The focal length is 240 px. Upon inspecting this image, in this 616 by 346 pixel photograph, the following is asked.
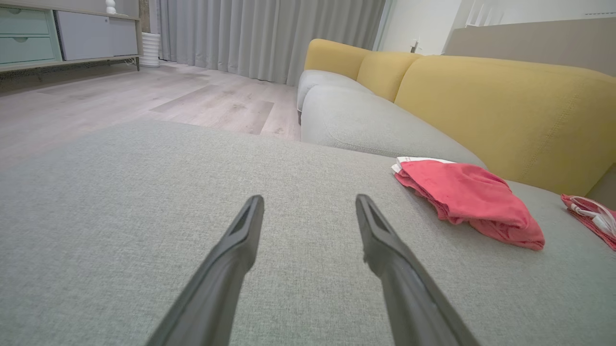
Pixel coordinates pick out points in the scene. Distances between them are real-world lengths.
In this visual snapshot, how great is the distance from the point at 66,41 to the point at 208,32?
2012 millimetres

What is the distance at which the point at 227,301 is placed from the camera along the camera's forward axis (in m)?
0.066

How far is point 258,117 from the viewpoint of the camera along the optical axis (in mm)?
1846

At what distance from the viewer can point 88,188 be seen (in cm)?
23.7

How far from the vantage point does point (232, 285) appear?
0.070 metres

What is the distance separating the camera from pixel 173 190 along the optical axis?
252 millimetres

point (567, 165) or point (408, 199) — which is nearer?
point (408, 199)

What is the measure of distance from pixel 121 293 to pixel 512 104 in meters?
1.059

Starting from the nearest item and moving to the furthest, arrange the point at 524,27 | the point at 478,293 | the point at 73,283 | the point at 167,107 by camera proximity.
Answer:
the point at 73,283 < the point at 478,293 < the point at 524,27 < the point at 167,107

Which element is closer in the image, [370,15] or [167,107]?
[167,107]

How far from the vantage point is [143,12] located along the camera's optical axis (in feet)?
8.443

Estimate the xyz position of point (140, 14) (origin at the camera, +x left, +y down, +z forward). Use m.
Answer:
(1.896, -1.928, 2.548)

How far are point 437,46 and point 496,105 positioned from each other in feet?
4.294

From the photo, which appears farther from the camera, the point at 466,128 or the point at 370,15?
the point at 370,15

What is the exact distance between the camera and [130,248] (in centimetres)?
18.6

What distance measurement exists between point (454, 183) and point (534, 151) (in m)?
0.619

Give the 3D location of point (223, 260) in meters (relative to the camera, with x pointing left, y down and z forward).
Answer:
(0.026, 0.023, 0.071)

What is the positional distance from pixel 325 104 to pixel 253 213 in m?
1.020

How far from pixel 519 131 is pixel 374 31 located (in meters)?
3.325

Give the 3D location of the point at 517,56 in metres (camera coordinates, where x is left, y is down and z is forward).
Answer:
(-1.019, -0.624, 1.094)

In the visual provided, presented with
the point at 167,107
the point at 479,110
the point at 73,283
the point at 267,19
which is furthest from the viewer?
the point at 267,19

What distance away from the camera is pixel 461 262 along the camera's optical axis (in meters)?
0.240

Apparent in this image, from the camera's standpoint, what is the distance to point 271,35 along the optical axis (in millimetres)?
3263
